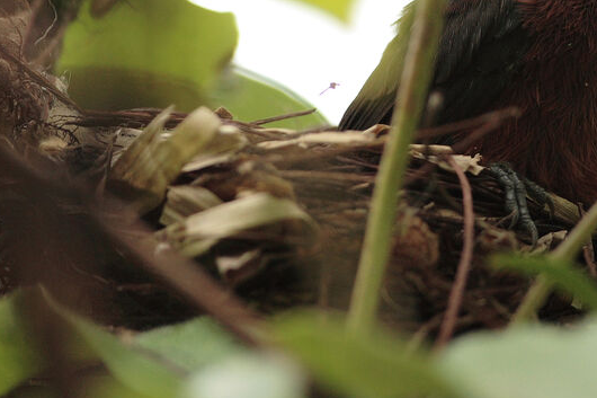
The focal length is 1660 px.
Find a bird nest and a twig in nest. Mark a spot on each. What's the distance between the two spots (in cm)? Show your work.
Bird nest: pixel (141, 192), depth ≈ 40.6 cm
Twig in nest: pixel (464, 256), depth ≈ 36.3 cm
Offset in the image plane ≈ 7.5 cm
Depth offset = 40.6 - 36.3 = 4.3 cm
Straight-line distance = √(offset in the image plane² + depth offset²) = √(7.5² + 4.3²) = 8.6 cm
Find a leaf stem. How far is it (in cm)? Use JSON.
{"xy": [407, 105], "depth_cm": 31.0}
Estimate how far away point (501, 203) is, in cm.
48.4
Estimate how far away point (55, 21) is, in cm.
50.4
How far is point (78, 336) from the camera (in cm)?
31.3
